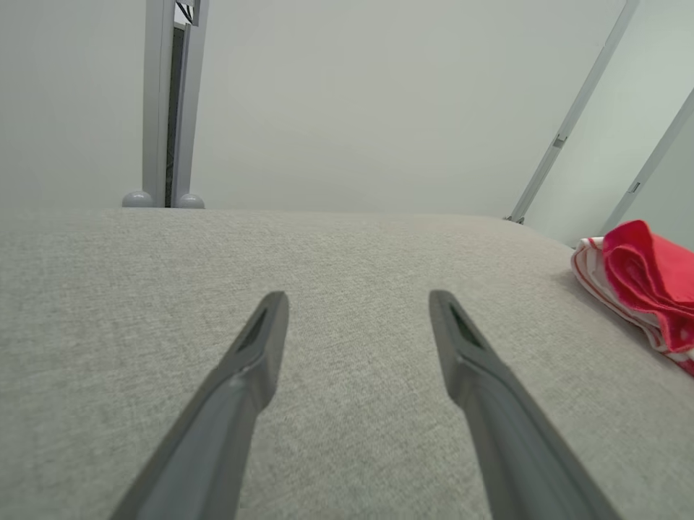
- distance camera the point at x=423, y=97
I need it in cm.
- 71.0 centimeters
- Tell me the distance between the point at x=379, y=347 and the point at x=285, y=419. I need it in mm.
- 61 millimeters
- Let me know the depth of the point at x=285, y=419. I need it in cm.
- 12.3 centimeters
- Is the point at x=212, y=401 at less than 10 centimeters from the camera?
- yep
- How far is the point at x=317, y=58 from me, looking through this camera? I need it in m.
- 0.563 meters
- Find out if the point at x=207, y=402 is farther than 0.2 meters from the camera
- nope
